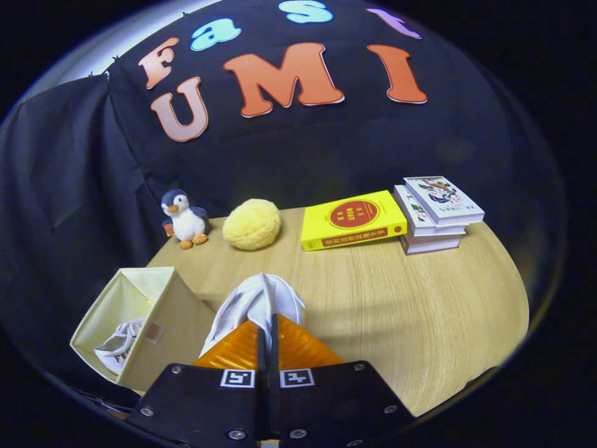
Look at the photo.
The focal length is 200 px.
So how far is the yellow book at (352, 219) from the yellow sponge-like ball at (251, 225)? In cm, please. Just the number. Answer: 26.0
From the camera's point of view, which is nearer: the open storage box at (173, 310) or the yellow book at (352, 219)? Answer: open storage box
Looking at this photo, what's the depth of the spot at (160, 252)? In cm, please. Just the number. Answer: 64.3
